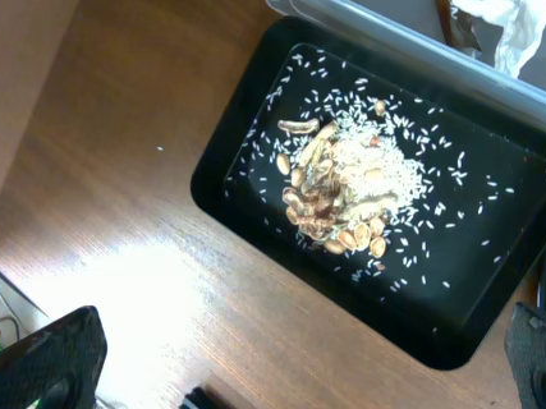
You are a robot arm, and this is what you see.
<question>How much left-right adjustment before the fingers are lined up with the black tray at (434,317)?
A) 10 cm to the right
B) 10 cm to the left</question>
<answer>A</answer>
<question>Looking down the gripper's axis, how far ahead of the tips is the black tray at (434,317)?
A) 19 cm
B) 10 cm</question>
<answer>A</answer>
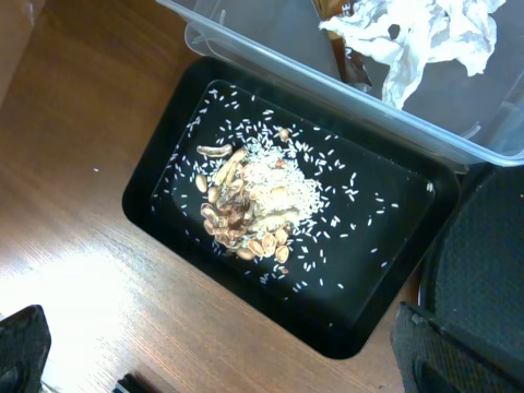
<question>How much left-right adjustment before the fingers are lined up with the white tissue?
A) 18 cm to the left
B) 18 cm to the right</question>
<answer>B</answer>
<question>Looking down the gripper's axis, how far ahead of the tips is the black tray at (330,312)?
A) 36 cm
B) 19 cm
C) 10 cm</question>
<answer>B</answer>
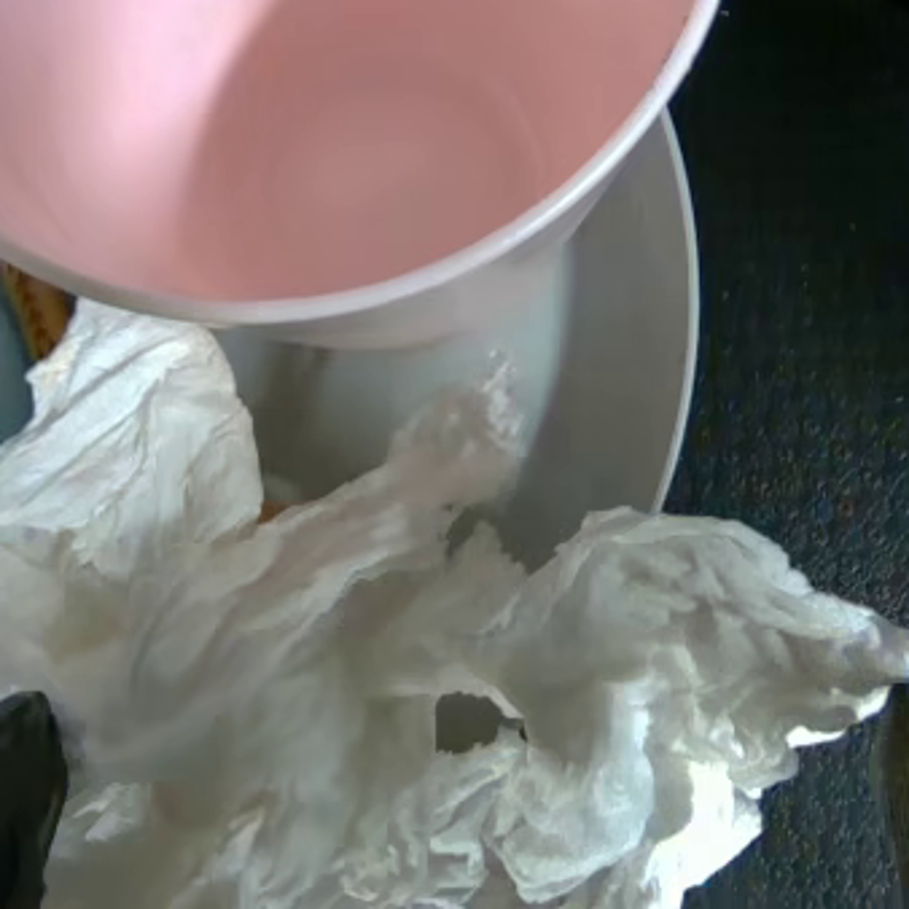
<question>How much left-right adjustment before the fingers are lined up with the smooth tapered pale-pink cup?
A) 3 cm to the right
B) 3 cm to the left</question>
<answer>B</answer>
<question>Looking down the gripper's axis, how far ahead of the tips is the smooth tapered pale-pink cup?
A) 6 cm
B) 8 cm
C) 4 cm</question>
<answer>B</answer>
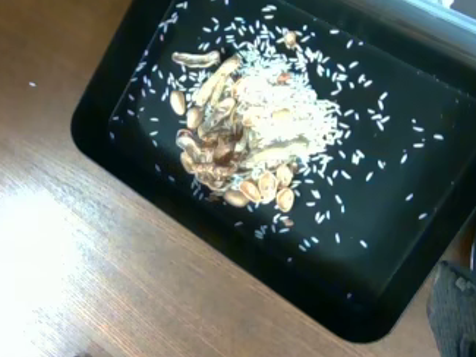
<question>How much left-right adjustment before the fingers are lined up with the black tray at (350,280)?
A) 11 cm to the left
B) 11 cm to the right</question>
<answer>B</answer>
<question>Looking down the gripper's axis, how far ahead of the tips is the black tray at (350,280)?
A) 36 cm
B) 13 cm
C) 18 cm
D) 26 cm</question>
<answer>C</answer>
